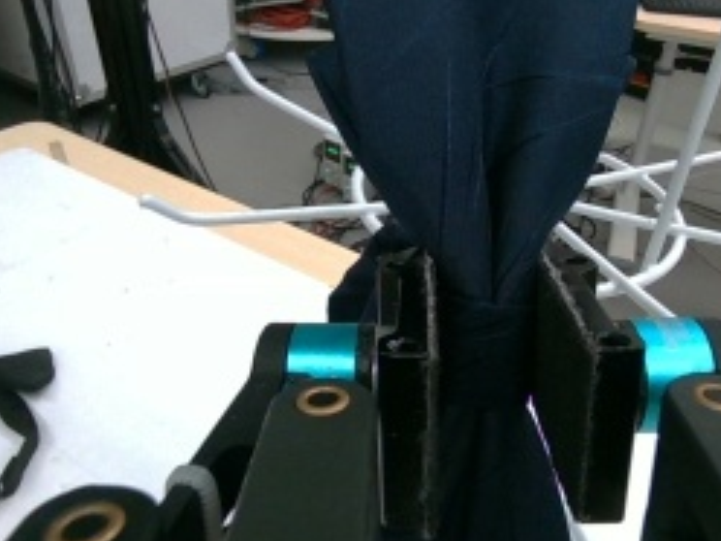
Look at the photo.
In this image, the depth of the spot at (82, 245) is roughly 52 cm.
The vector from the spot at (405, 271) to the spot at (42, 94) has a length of 138 cm.
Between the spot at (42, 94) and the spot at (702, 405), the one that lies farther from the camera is the spot at (42, 94).
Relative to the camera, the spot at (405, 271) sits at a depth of 9 cm.
